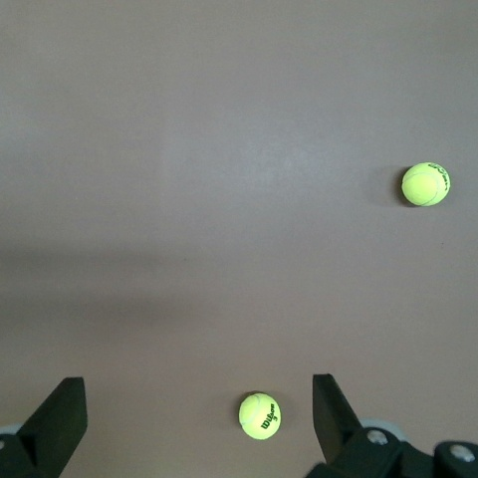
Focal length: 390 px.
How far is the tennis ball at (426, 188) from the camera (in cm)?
58.0
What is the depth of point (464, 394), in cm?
67.0
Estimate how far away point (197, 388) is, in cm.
65.3
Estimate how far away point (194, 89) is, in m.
0.596
